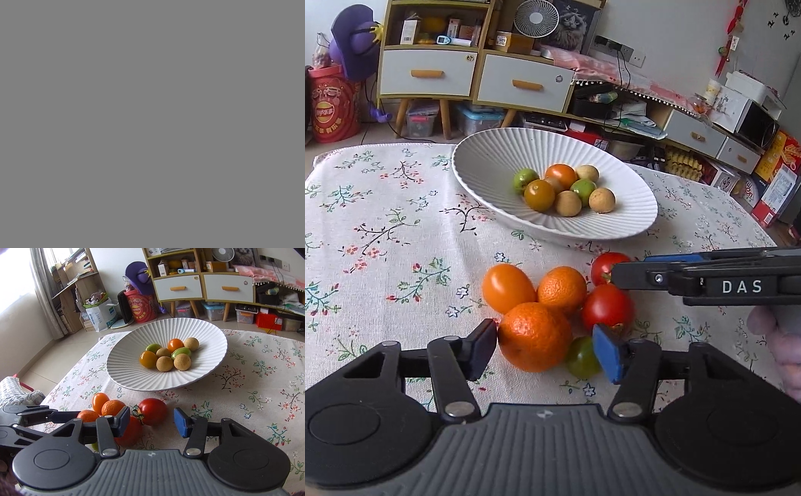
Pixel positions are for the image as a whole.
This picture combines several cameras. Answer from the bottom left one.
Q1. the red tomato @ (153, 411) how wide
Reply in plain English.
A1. A grasp on the red tomato @ (153, 411) requires a jaw opening of about 1.3 in.

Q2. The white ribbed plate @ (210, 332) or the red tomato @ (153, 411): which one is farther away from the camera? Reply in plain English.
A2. Of the two, the white ribbed plate @ (210, 332) and the red tomato @ (153, 411), the farther is the white ribbed plate.

